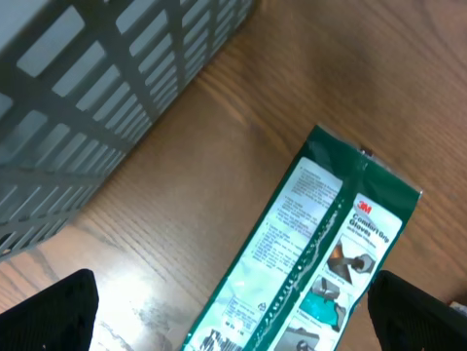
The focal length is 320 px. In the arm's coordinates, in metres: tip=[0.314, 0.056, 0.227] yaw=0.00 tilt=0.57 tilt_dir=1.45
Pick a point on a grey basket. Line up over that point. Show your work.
Grey basket: pixel (32, 125)
Spot straight below the gripper: (211, 233)
Error right in the picture ~ -0.077 m
Error up in the picture ~ 0.056 m
Picture right, in the arm's axes = (cos(yaw), sin(yaw)) = (cos(0.00), sin(0.00)) = (1.000, 0.000)
Picture up, in the arm's axes = (-sin(yaw), cos(yaw)) = (0.000, 1.000)
Move = error right * picture right + error up * picture up = -0.077 * (1.000, 0.000) + 0.056 * (0.000, 1.000) = (-0.077, 0.056) m
Goal = tip + move = (0.314, 0.056) + (-0.077, 0.056) = (0.237, 0.112) m
Distance to move = sqrt((-0.077)**2 + 0.056**2) = 0.095 m
Already lined up (within 0.02 m)? 0.095 >= 0.02, so no
